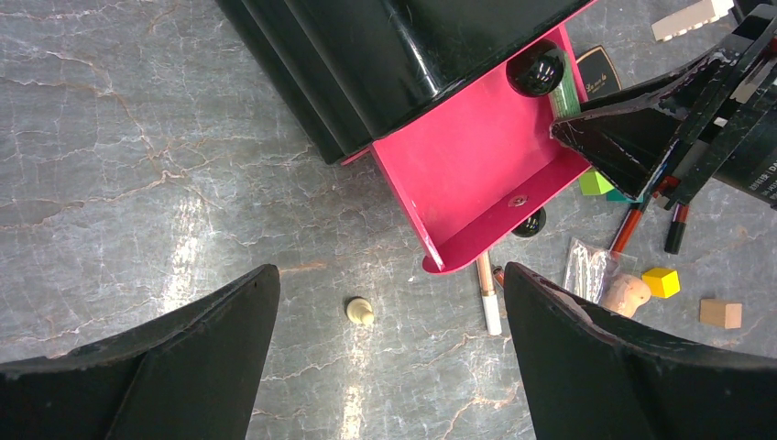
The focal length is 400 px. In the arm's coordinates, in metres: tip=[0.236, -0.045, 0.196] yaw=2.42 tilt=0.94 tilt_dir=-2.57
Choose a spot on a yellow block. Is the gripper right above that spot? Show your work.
Yellow block: pixel (662, 279)
Where the gripper would land: (313, 246)
Offset right in the picture ≈ 0.379 m
Offset up in the picture ≈ -0.046 m
Picture right, in the arm's axes = (cos(yaw), sin(yaw)) = (cos(2.42), sin(2.42)) = (-0.751, 0.661)
Picture up, in the arm's axes = (-sin(yaw), cos(yaw)) = (-0.661, -0.751)
Move = offset right × picture right + offset up × picture up = 0.379 × (-0.751, 0.661) + (-0.046) × (-0.661, -0.751) = (-0.254, 0.285) m
Goal = tip + move = (0.236, -0.045) + (-0.254, 0.285) = (-0.018, 0.240) m
Length of the move = √((-0.254)² + 0.285²) = 0.382 m
Lined up (within 0.02 m)? 0.382 ≥ 0.02, so no
